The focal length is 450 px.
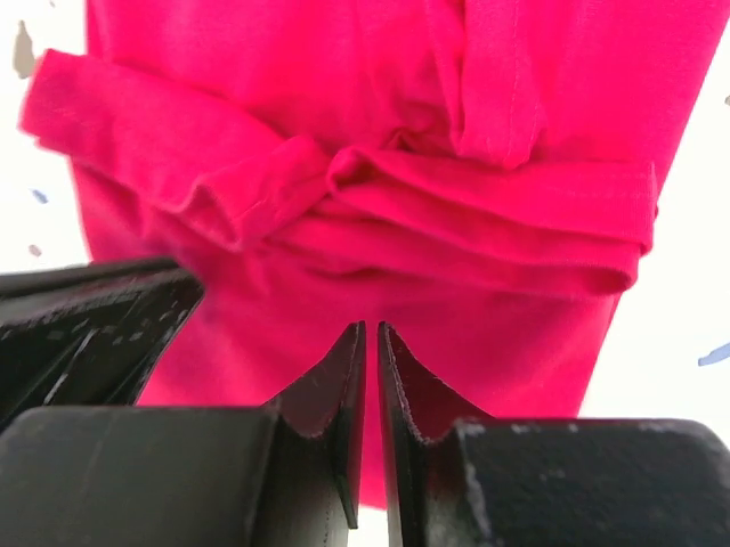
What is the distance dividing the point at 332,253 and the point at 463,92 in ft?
0.192

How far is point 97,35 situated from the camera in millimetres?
173

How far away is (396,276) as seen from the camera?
15.6 centimetres

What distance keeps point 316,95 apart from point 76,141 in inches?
3.38

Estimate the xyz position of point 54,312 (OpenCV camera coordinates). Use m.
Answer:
(-0.083, 0.008, 0.115)

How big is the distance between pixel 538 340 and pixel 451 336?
0.030m

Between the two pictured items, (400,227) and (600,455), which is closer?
(600,455)

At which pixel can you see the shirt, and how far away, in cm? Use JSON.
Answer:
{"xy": [492, 125], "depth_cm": 11.5}

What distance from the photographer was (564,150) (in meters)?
0.132

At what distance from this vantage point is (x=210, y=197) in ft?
0.440

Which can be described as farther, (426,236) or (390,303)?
(390,303)

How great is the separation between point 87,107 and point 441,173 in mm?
127

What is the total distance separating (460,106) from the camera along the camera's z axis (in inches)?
4.57

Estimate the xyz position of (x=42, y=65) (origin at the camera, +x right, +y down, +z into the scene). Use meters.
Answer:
(-0.114, -0.074, 0.152)

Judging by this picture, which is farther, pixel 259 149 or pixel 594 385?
pixel 594 385

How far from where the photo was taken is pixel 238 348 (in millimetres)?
178

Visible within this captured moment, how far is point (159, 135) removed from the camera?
15.6cm

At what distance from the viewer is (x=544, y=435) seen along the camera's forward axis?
33mm
